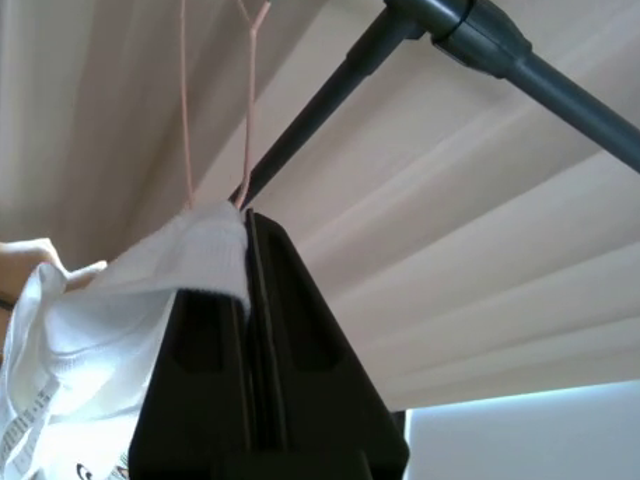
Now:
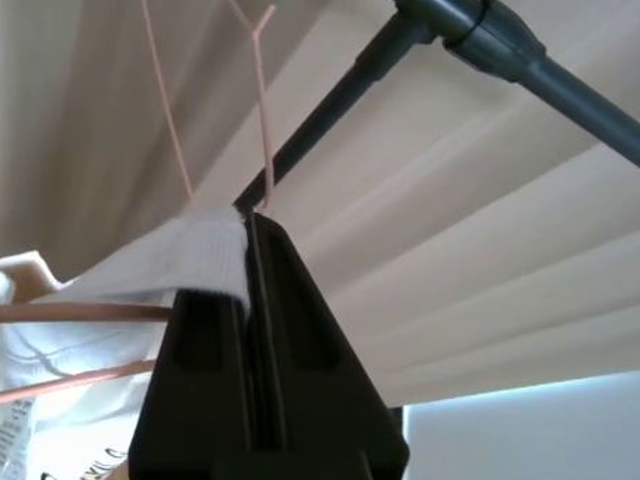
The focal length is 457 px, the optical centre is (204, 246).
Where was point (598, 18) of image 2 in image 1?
[597, 21]
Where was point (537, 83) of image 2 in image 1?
[523, 79]
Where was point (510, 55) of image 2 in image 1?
[495, 51]
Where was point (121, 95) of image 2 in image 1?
[128, 92]
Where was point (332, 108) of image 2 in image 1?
[325, 102]
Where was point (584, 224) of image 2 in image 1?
[586, 229]
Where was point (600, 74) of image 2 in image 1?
[600, 78]
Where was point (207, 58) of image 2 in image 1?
[213, 56]
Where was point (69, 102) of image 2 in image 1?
[78, 98]
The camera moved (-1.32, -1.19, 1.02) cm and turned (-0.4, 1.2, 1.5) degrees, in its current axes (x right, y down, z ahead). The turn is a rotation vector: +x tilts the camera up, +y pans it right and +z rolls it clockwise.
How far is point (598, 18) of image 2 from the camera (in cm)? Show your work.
Match in image 1: (597, 21)
Lens distortion: small
With the camera's turn undone = (597, 21) rotated by (0.4, -1.2, -1.5) degrees = (576, 11)
Parallax in x = 576 - 598 = -22 px
Pixels from centre = 576 - 204 = 372 px
Depth = (focal length * move right - pixels from centre * move ahead) / parallax = (457 * (-1.32) - 372 * 1.02) / (-22) = (-603.24 - 379.44) / (-22) = -982.68 / (-22) = 44.7 cm
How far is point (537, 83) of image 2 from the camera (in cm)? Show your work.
Match in image 1: (523, 79)
Lens distortion: small
With the camera's turn undone = (523, 79) rotated by (0.4, -1.2, -1.5) degrees = (505, 70)
Parallax in x = 505 - 537 = -32 px
Pixels from centre = 505 - 204 = 301 px
Depth = (focal length * move right - pixels from centre * move ahead) / parallax = (457 * (-1.32) - 301 * 1.02) / (-32) = (-603.24 - 307.02) / (-32) = -910.26 / (-32) = 28.4 cm
